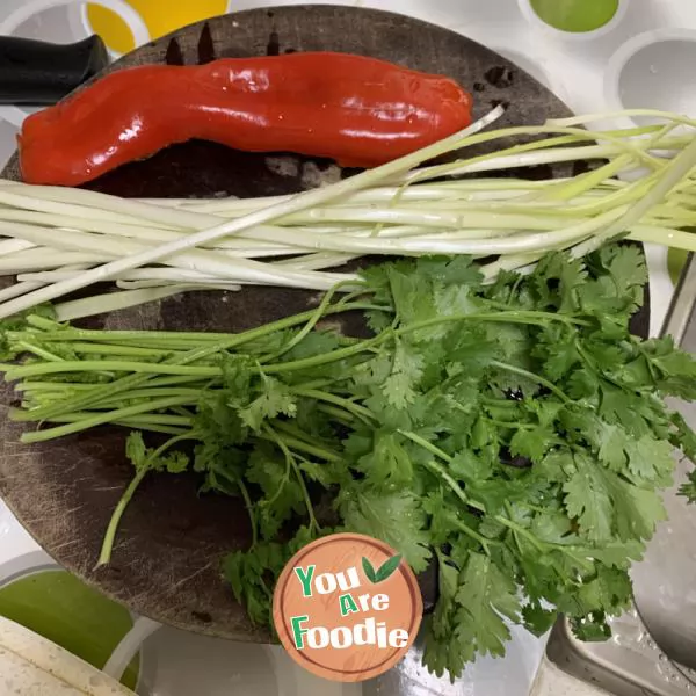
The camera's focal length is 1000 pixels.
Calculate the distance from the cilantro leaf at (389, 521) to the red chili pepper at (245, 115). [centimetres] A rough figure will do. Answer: Approximately 20 cm.
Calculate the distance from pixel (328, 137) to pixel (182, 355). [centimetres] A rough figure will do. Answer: Approximately 12 cm.
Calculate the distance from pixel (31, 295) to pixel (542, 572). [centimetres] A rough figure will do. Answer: Approximately 25 cm.
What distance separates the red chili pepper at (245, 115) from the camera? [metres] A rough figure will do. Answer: About 0.46 m.
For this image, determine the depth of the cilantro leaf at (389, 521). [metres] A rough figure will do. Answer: 0.39 m from the camera.
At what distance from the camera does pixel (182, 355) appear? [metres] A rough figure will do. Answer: 0.43 m, roughly.
